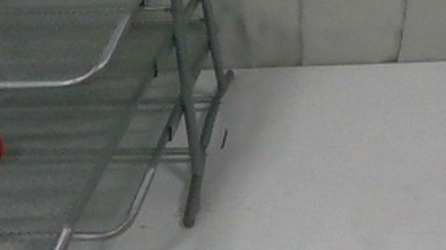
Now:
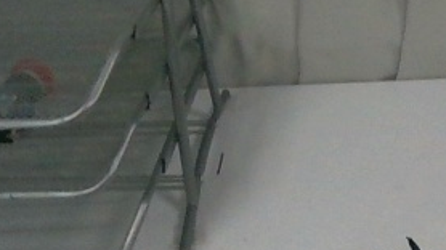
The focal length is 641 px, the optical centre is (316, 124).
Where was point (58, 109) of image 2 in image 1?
[68, 73]
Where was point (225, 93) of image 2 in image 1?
[229, 74]
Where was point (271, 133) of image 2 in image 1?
[275, 111]
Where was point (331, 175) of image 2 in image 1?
[333, 149]
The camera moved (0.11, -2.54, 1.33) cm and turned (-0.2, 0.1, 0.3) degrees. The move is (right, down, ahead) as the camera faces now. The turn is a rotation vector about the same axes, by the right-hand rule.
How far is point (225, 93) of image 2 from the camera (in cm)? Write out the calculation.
Same point in image 1: (229, 74)
Lens distortion: small
Without the rotation = (229, 74) rotated by (0.2, -0.1, -0.3) degrees = (228, 72)
Shift in y = 72 - 93 = -21 px
Pixels from centre = 72 - 124 = -52 px
Depth = (focal length * move down - pixels from centre * move ahead) / shift = (641 * (-2.54) - (-52) * 1.33) / (-21) = (-1628.14 - (-69.16)) / (-21) = -1558.98 / (-21) = 74.2 cm
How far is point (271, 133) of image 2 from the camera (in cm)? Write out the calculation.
Same point in image 1: (275, 111)
Lens distortion: small
Without the rotation = (275, 111) rotated by (0.2, -0.1, -0.3) degrees = (274, 109)
Shift in y = 109 - 133 = -24 px
Pixels from centre = 109 - 124 = -15 px
Depth = (focal length * move down - pixels from centre * move ahead) / shift = (641 * (-2.54) - (-15) * 1.33) / (-24) = (-1628.14 - (-19.95)) / (-24) = -1608.19 / (-24) = 67.0 cm
